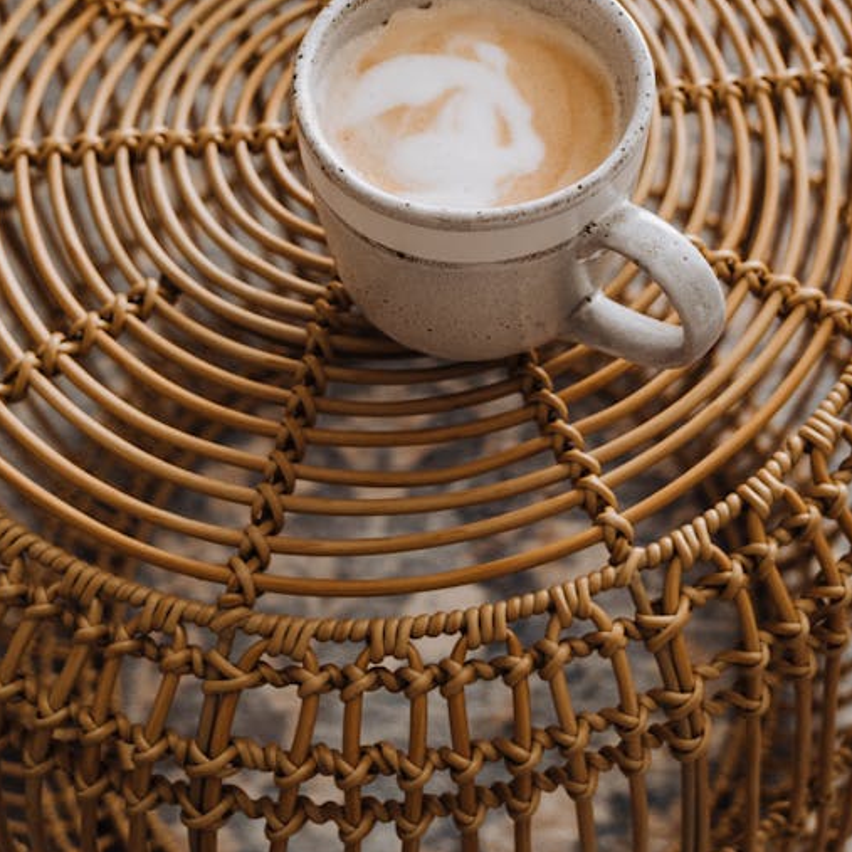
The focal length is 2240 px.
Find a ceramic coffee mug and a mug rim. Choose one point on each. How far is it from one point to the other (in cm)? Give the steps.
Ceramic coffee mug: pixel (506, 242), depth ≈ 57.2 cm
Mug rim: pixel (471, 215), depth ≈ 56.6 cm
Offset across the image ≈ 1.1 cm
Depth offset = 57.2 - 56.6 = 0.6 cm
Straight-line distance = √(offset across the image² + depth offset²) = √(1.1² + 0.6²) = 1.3 cm
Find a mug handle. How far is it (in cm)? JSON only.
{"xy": [667, 274], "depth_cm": 57.8}
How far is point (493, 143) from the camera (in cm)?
60.9
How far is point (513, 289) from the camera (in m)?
0.586
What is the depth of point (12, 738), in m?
0.588
